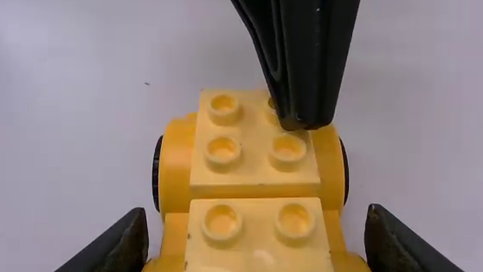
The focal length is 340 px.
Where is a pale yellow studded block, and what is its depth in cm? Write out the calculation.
Position in the image: (258, 251)
Endpoints: (185, 251), (329, 251)
Span in the image = 329 - 185 = 144 px
True span ≈ 3.0 cm
Depth = focal length * true span / span in the image = 340 * 3.0 / 144 = 7.1 cm
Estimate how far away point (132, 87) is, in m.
0.165
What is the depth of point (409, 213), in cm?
12.2
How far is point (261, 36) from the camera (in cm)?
9.5
